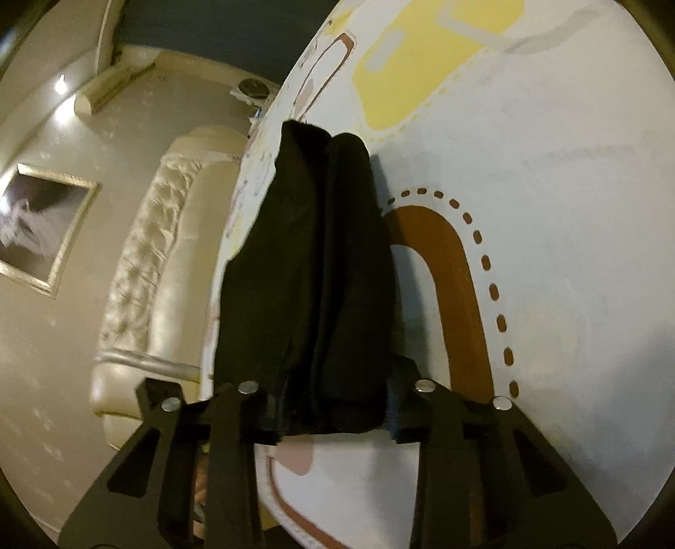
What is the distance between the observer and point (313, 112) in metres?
0.370

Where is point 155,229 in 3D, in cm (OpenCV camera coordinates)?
(-97.6, -23.0, 113.7)

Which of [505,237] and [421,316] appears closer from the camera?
[505,237]

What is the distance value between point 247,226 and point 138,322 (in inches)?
31.03

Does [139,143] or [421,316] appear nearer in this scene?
[421,316]

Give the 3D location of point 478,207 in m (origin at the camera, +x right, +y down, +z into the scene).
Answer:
(0.061, -0.028, 0.099)

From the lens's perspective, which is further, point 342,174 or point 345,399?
point 342,174

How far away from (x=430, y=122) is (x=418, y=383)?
142 millimetres

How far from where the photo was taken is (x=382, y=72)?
20.0 centimetres

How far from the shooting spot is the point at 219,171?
4.574ft

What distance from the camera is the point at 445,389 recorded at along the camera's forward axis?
2.85 inches

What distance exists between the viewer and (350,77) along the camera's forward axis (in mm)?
270

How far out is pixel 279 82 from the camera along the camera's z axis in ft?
7.630

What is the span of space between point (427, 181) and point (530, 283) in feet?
0.258

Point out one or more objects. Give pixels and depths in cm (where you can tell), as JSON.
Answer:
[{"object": "pants", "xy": [312, 270]}, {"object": "cream tufted headboard", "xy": [156, 270], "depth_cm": 104.4}, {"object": "sheet", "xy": [549, 211], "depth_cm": 6.9}]

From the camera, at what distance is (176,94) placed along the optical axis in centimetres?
186.0

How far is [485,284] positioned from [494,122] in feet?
0.257

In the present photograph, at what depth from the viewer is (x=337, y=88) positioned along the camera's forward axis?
0.993 feet
